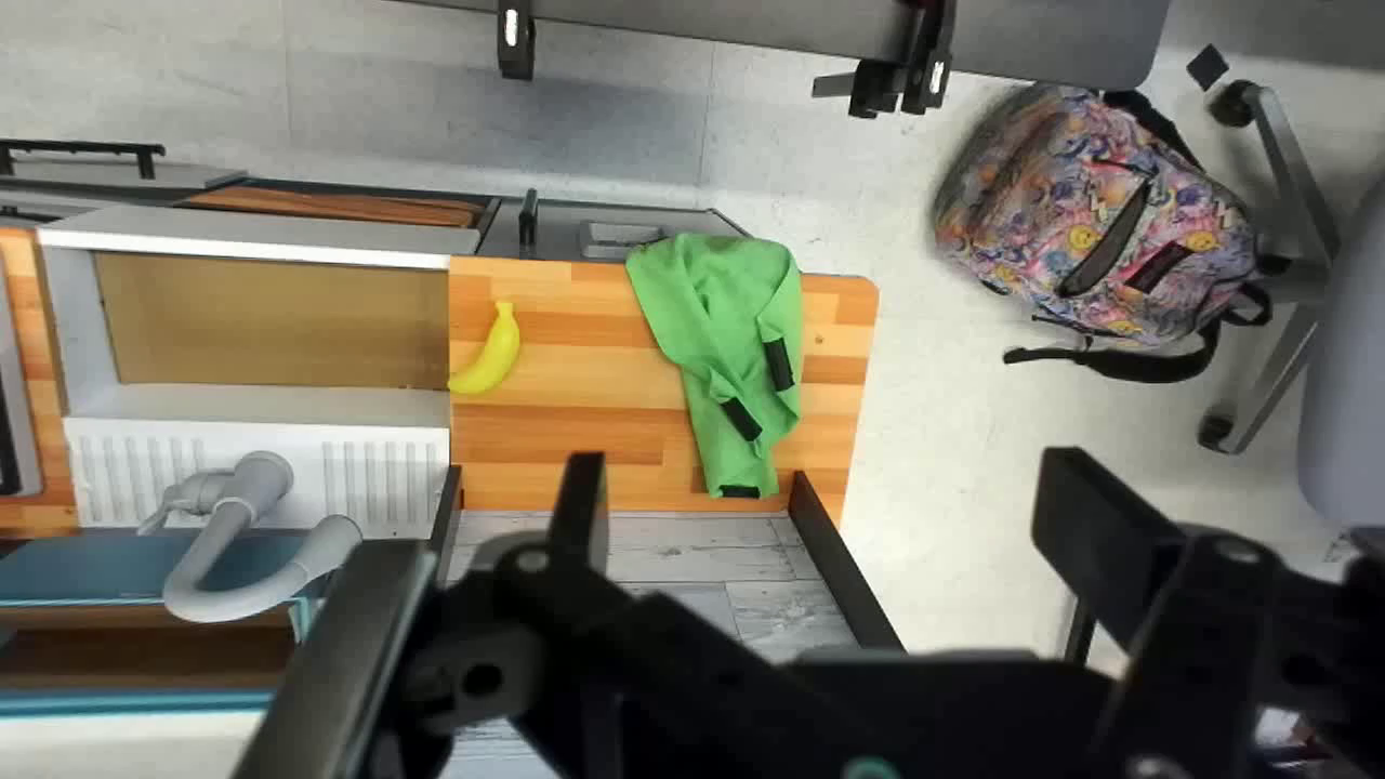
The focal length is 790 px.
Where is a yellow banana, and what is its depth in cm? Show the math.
Pixel: (488, 369)
Endpoints: (467, 394), (514, 317)
Size in the image = √((514 − 467)² + (394 − 317)²) = 90 px
Real size ≈ 8.2 cm
Distance = focal length × real size / size in the image = 790 × 8.2 / 90 = 72.0 cm
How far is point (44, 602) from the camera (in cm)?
59.8
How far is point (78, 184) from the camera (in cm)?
91.1
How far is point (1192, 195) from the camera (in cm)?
108.2
